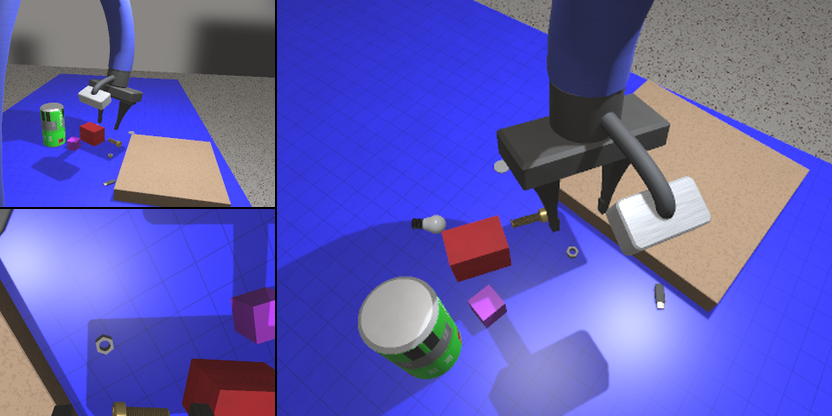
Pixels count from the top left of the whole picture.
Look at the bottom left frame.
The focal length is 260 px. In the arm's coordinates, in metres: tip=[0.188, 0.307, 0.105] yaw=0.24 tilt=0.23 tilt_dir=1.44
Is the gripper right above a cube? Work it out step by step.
Cube: pixel (263, 314)
Spot straight below the gripper: (108, 331)
Gap right in the picture ≈ 0.104 m
Gap up in the picture ≈ 0.019 m
Picture right, in the arm's axes = (cos(yaw), sin(yaw)) = (cos(0.24), sin(0.24)) = (0.971, 0.238)
Picture up, in the arm's axes = (-sin(yaw), cos(yaw)) = (-0.238, 0.971)
Move = gap right * picture right + gap up * picture up = 0.104 * (0.971, 0.238) + 0.019 * (-0.238, 0.971) = (0.096, 0.043) m
New position = tip + move = (0.188, 0.307) + (0.096, 0.043) = (0.284, 0.350) m
Length of the move = sqrt(0.096^2 + 0.043^2) = 0.105 m
Lined up (within 0.02 m)? 0.105 >= 0.02, so no
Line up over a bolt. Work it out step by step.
Bolt: pixel (138, 413)
Spot straight below the gripper: (108, 331)
Gap right in the picture ≈ 0.022 m
Gap up in the picture ≈ -0.068 m
Picture right, in the arm's axes = (cos(yaw), sin(yaw)) = (cos(0.24), sin(0.24)) = (0.971, 0.238)
Picture up, in the arm's axes = (-sin(yaw), cos(yaw)) = (-0.238, 0.971)
Move = gap right * picture right + gap up * picture up = 0.022 * (0.971, 0.238) + (-0.068) * (-0.238, 0.971) = (0.038, -0.061) m
New position = tip + move = (0.188, 0.307) + (0.038, -0.061) = (0.226, 0.246) m
Length of the move = sqrt(0.038^2 + (-0.061)^2) = 0.072 m
Lined up to begin with (within 0.02 m)? 0.072 >= 0.02, so no
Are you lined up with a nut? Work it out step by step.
Nut: pixel (104, 349)
Spot straight below the gripper: (108, 331)
Gap right in the picture ≈ -0.003 m
Gap up in the picture ≈ -0.014 m
Picture right, in the arm's axes = (cos(yaw), sin(yaw)) = (cos(0.24), sin(0.24)) = (0.971, 0.238)
Picture up, in the arm's axes = (-sin(yaw), cos(yaw)) = (-0.238, 0.971)
Move = gap right * picture right + gap up * picture up = -0.003 * (0.971, 0.238) + (-0.014) * (-0.238, 0.971) = (0.000, -0.014) m
New position = tip + move = (0.188, 0.307) + (0.000, -0.014) = (0.188, 0.293) m
Length of the move = sqrt(0.000^2 + (-0.014)^2) = 0.014 m
Lined up (within 0.02 m)? 0.014 < 0.02, so yes
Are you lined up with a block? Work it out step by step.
Block: pixel (247, 400)
Spot straight below the gripper: (108, 331)
Gap right in the picture ≈ 0.089 m
Gap up in the picture ≈ -0.035 m
Picture right, in the arm's axes = (cos(yaw), sin(yaw)) = (cos(0.24), sin(0.24)) = (0.971, 0.238)
Picture up, in the arm's axes = (-sin(yaw), cos(yaw)) = (-0.238, 0.971)
Move = gap right * picture right + gap up * picture up = 0.089 * (0.971, 0.238) + (-0.035) * (-0.238, 0.971) = (0.095, -0.013) m
New position = tip + move = (0.188, 0.307) + (0.095, -0.013) = (0.283, 0.294) m
Length of the move = sqrt(0.095^2 + (-0.013)^2) = 0.096 m
Lined up (within 0.02 m)? 0.096 >= 0.02, so no
